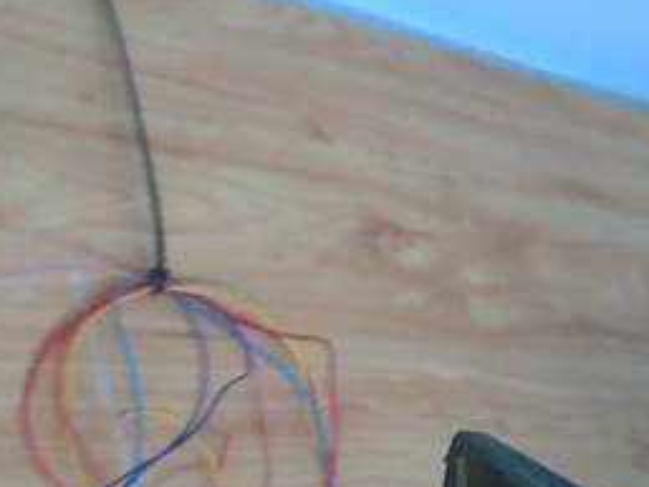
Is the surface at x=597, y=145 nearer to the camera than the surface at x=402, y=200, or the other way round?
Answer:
the surface at x=402, y=200
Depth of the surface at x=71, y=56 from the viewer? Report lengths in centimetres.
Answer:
47.4 cm
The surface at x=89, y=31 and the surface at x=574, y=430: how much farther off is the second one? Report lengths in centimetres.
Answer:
12.9 cm
